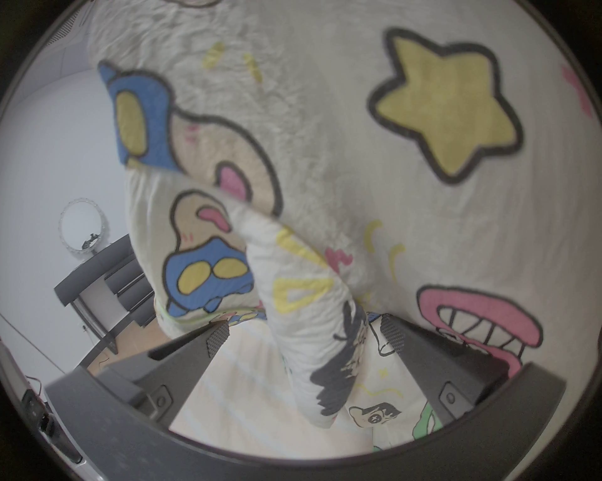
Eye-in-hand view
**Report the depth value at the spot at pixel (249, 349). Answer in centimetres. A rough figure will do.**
29

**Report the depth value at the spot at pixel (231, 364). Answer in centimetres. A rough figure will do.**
27

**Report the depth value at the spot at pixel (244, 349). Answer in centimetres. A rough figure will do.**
30

